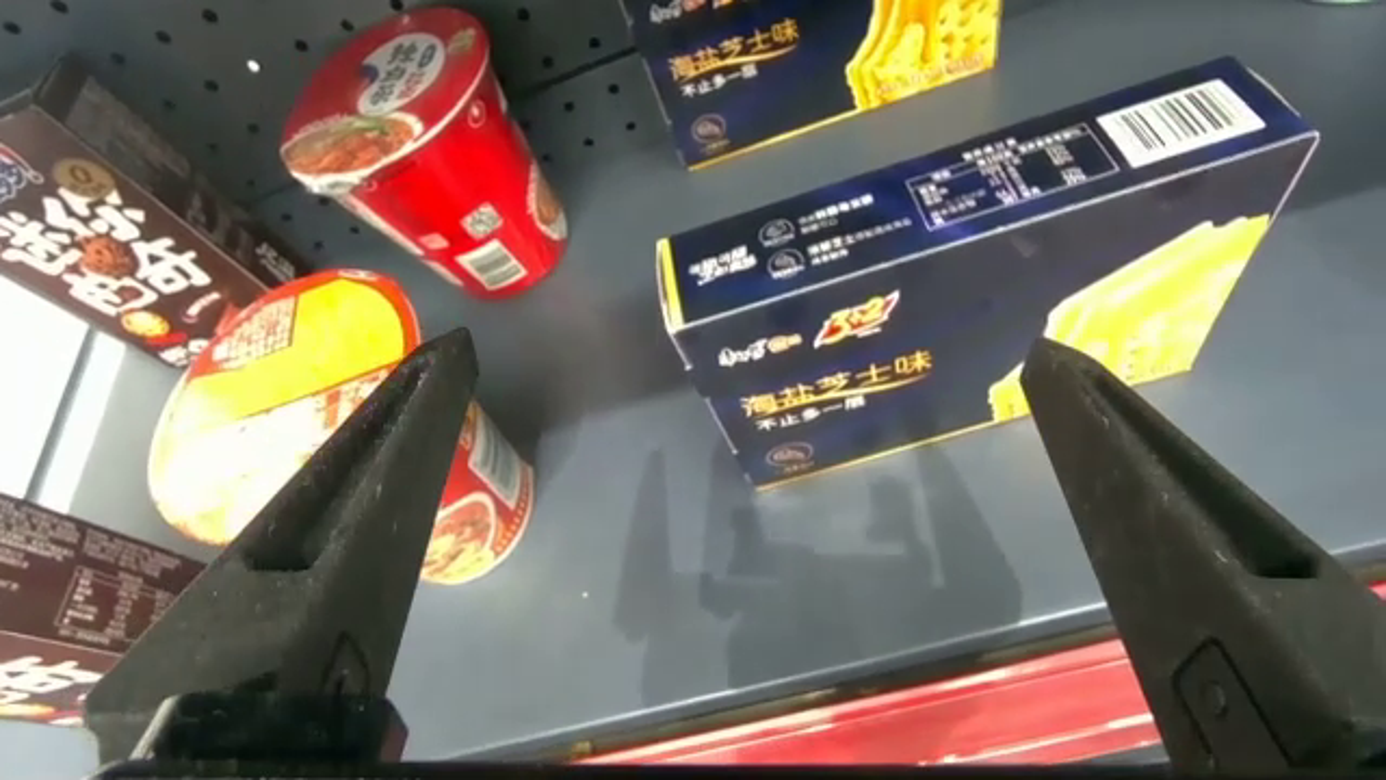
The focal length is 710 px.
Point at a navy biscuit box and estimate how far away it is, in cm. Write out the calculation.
Position in the image: (977, 258)
Edge pixels: (691, 380), (1295, 184)
Apparent size = sqrt((1295 - 691)^2 + (380 - 184)^2) = 635 px
True size: about 16.6 cm
Distance from the camera = focal length * true size / apparent size = 710 * 16.6 / 635 = 18.6 cm
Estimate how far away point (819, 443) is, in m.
0.25
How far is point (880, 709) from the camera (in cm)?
23.0
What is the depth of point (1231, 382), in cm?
24.6
